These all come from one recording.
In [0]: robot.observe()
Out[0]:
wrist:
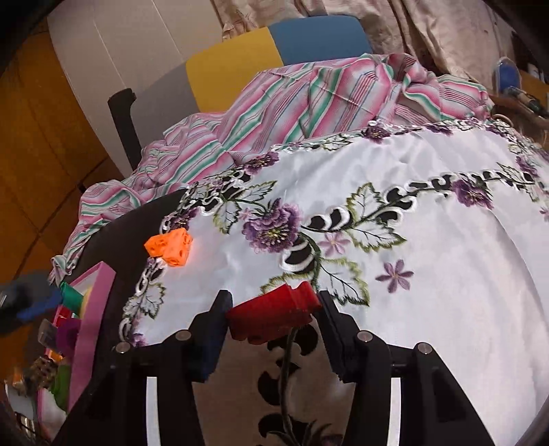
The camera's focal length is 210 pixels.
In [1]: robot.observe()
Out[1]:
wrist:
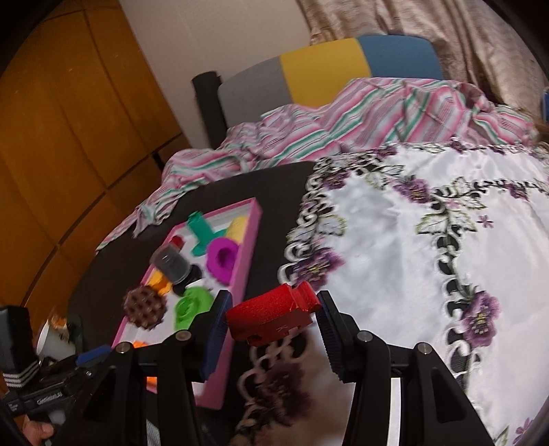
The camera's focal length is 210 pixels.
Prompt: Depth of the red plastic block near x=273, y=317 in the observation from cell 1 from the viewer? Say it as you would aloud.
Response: nine centimetres

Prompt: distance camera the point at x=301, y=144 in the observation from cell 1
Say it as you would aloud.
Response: fifty-nine centimetres

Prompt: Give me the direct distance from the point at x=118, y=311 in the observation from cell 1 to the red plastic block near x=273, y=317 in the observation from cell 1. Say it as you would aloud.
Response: thirty-nine centimetres

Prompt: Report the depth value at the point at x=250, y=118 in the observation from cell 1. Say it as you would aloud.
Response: ninety-one centimetres

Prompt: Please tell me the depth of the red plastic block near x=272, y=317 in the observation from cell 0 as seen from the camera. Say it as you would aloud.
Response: ten centimetres

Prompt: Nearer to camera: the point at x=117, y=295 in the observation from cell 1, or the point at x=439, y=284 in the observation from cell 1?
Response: the point at x=439, y=284 in the observation from cell 1

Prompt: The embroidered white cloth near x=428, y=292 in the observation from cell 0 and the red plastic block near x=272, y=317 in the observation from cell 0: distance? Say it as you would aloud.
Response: eleven centimetres

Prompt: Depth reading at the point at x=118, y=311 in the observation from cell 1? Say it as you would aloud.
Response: thirty-two centimetres

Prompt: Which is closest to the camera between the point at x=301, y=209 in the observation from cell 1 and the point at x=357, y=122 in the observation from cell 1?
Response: the point at x=301, y=209 in the observation from cell 1

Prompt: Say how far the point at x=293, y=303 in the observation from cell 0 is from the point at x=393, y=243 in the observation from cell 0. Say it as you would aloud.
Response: eleven centimetres

